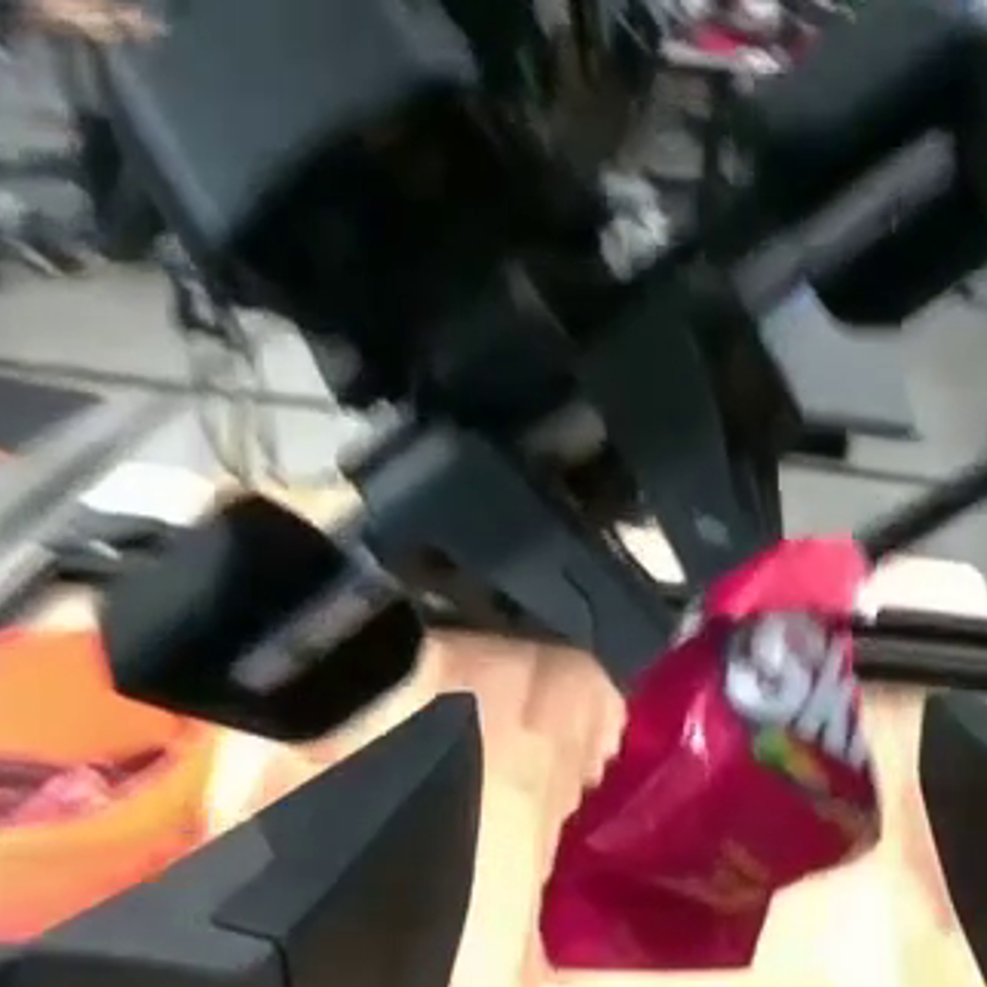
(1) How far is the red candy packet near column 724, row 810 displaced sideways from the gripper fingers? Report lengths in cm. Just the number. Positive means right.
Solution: 0.3
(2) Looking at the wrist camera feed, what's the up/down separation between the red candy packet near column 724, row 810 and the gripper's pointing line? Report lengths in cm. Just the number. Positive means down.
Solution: 1.6
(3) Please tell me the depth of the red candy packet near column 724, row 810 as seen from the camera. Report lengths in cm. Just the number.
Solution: 12.3
